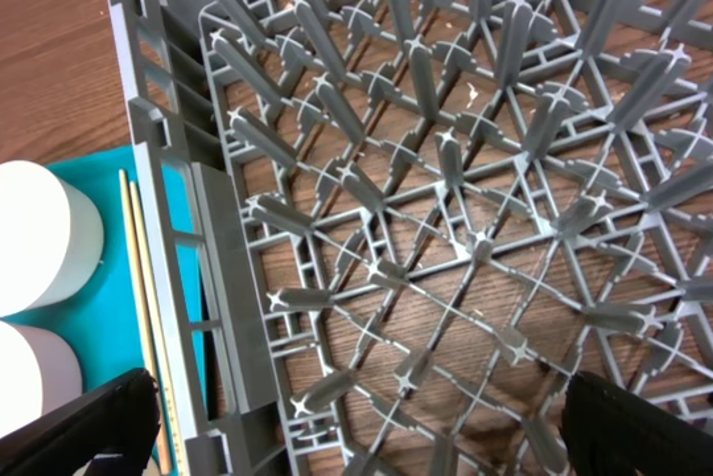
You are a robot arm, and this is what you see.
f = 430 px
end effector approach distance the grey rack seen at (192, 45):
11.6 in
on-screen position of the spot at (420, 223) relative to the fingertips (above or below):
above
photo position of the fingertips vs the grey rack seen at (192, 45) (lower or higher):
lower
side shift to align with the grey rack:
5.3 in left
